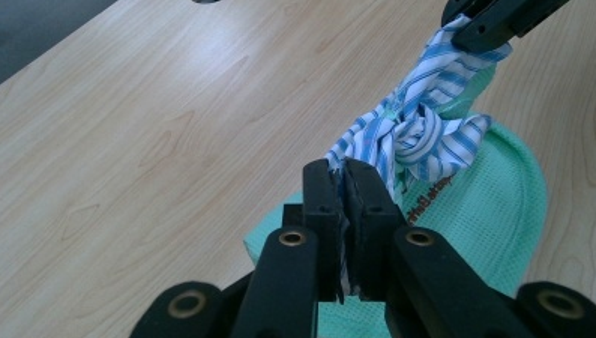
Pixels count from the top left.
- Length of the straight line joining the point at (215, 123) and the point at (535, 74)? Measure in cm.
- ~26 centimeters
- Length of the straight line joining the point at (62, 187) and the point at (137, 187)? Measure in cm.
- ~6 centimeters
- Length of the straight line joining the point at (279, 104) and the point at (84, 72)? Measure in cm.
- ~19 centimeters
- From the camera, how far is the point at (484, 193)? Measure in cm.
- ~21 centimeters
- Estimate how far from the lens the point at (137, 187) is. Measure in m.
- ~0.24 meters
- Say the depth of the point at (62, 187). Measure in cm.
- ~24 centimeters
